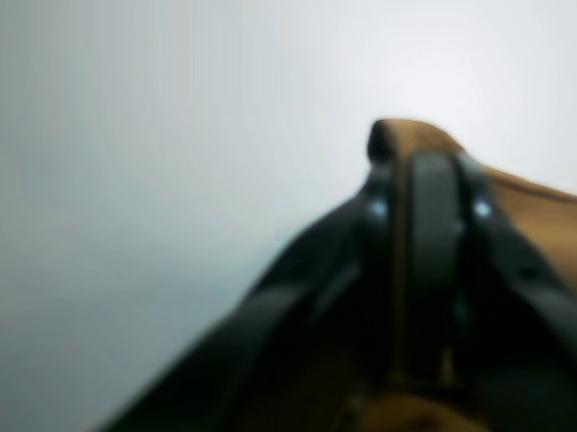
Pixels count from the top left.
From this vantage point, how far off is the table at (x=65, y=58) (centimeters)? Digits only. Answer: 22.9
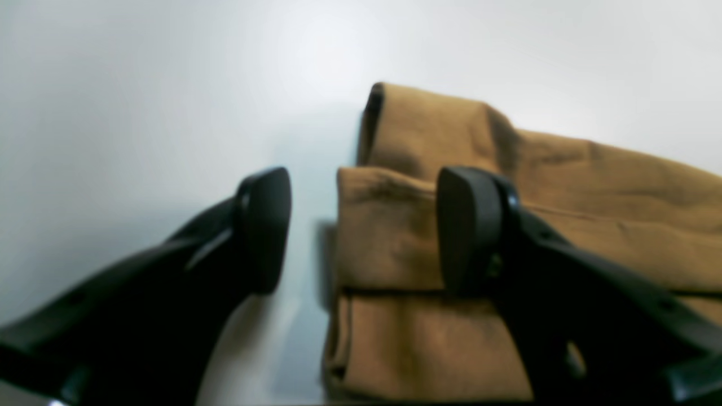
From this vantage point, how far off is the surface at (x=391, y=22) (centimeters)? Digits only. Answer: 16.1
